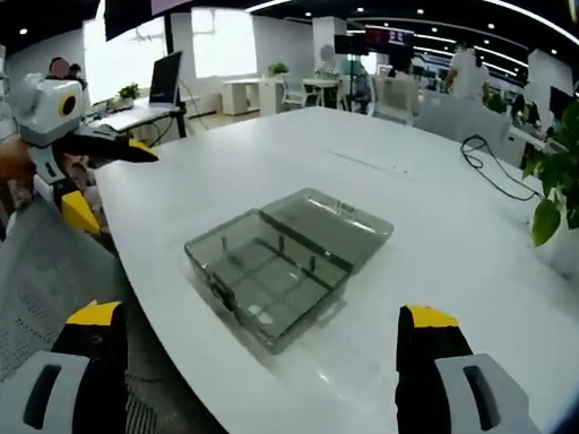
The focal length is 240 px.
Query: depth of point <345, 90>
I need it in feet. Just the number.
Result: 12.4
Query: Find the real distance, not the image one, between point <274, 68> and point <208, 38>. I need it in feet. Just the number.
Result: 5.9
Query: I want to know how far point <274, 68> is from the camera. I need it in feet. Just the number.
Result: 12.2
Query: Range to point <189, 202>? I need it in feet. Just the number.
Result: 1.4
